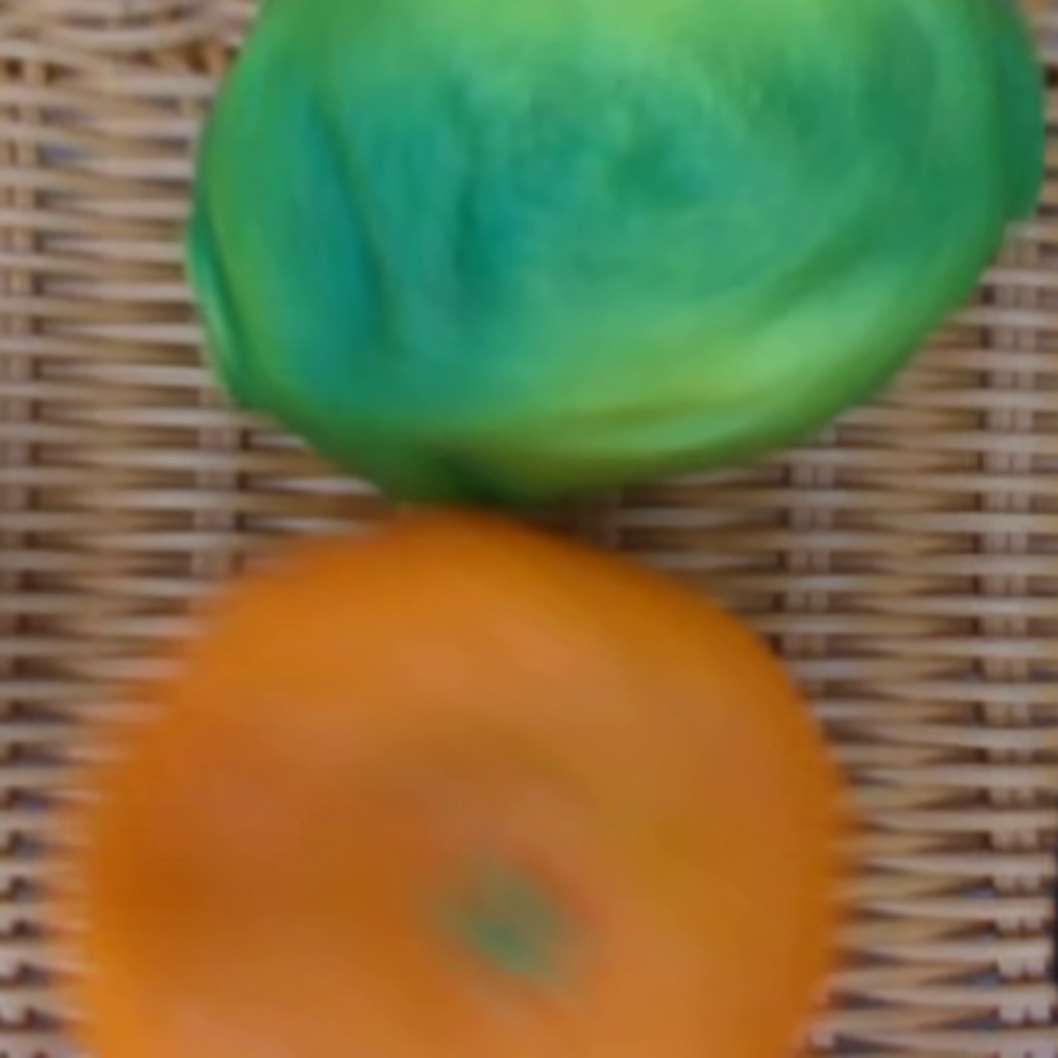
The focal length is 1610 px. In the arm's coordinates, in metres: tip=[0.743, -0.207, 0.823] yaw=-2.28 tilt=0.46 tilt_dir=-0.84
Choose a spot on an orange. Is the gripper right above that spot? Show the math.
Orange: at (464, 791)
Where the gripper would land: (478, 794)
Gap right in the picture ≈ -0.001 m
Gap up in the picture ≈ 0.000 m
Picture right, in the arm's axes = (cos(yaw), sin(yaw)) = (cos(-2.28), sin(-2.28)) = (-0.651, -0.759)
Picture up, in the arm's axes = (-sin(yaw), cos(yaw)) = (0.759, -0.651)
Move = gap right * picture right + gap up * picture up = -0.001 * (-0.651, -0.759) + 0.000 * (0.759, -0.651) = (0.001, 0.001) m
New position = tip + move = (0.743, -0.207) + (0.001, 0.001) = (0.744, -0.206) m
Distance to move = sqrt(0.001^2 + 0.001^2) = 0.001 m
Lined up (within 0.02 m)? 0.001 < 0.02, so yes
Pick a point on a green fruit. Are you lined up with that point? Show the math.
Green fruit: at (614, 148)
Where the gripper would land: (478, 794)
Gap right in the picture ≈ 0.012 m
Gap up in the picture ≈ 0.057 m
Picture right, in the arm's axes = (cos(yaw), sin(yaw)) = (cos(-2.28), sin(-2.28)) = (-0.651, -0.759)
Picture up, in the arm's axes = (-sin(yaw), cos(yaw)) = (0.759, -0.651)
Move = gap right * picture right + gap up * picture up = 0.012 * (-0.651, -0.759) + 0.057 * (0.759, -0.651) = (0.035, -0.046) m
New position = tip + move = (0.743, -0.207) + (0.035, -0.046) = (0.778, -0.253) m
Distance to move = sqrt(0.035^2 + (-0.046)^2) = 0.058 m
Lined up (within 0.02 m)? 0.058 >= 0.02, so no
